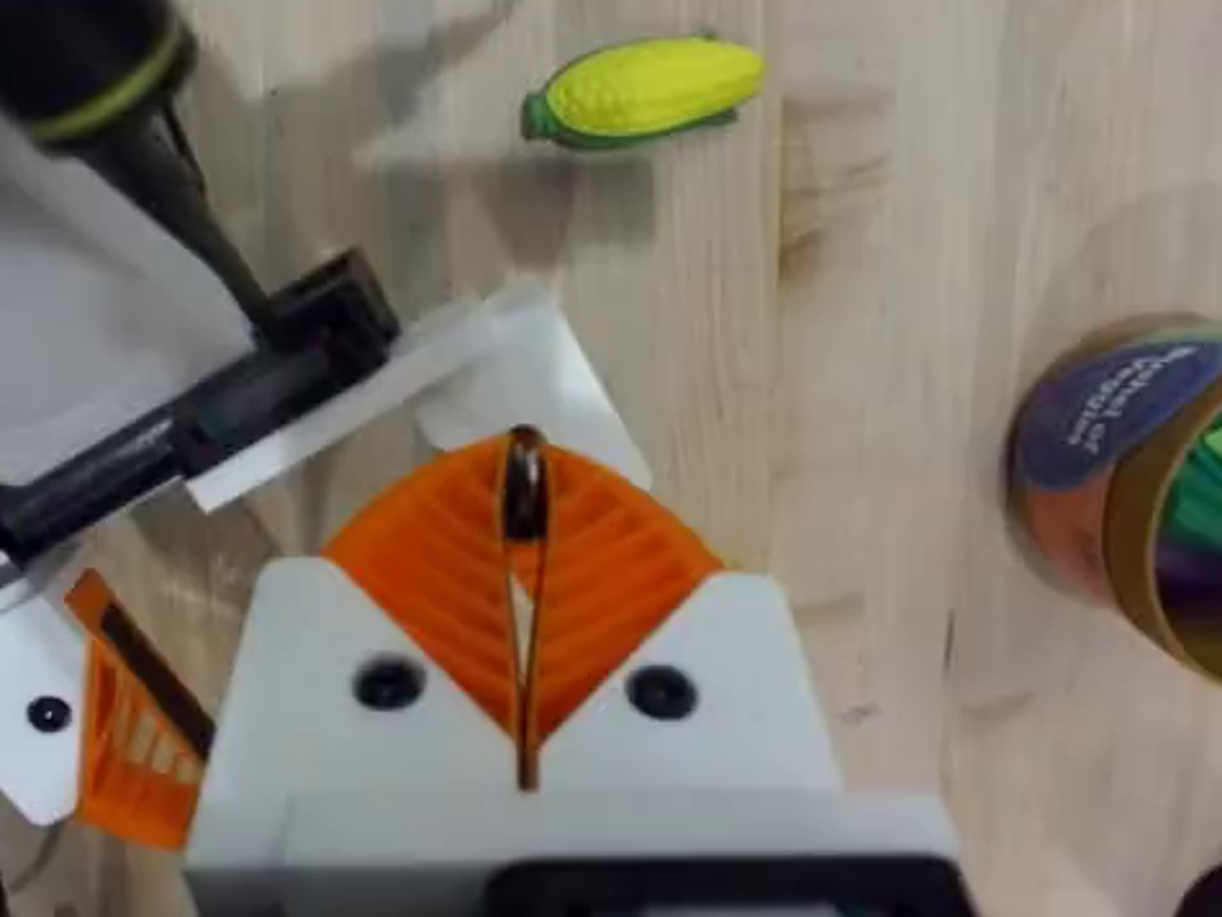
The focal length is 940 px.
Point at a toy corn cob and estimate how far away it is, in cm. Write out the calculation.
Position in the image: (653, 88)
Edge pixels: (521, 116), (763, 67)
Apparent size = sqrt((763 - 521)^2 + (116 - 67)^2) = 247 px
True size ≈ 9.3 cm
Distance from the camera = focal length * true size / apparent size = 940 * 9.3 / 247 = 35.4 cm
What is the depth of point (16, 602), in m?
0.214
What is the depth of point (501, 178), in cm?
37.3
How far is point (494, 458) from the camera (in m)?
0.185
